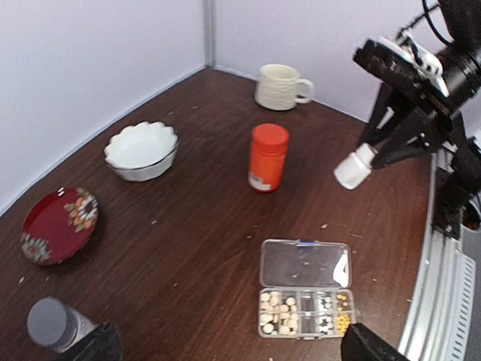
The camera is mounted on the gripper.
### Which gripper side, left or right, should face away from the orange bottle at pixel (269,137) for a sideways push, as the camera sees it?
Left

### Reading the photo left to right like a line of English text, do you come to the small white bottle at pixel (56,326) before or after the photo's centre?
Before

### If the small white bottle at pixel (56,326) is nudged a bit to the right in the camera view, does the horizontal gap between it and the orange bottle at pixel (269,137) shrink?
Yes

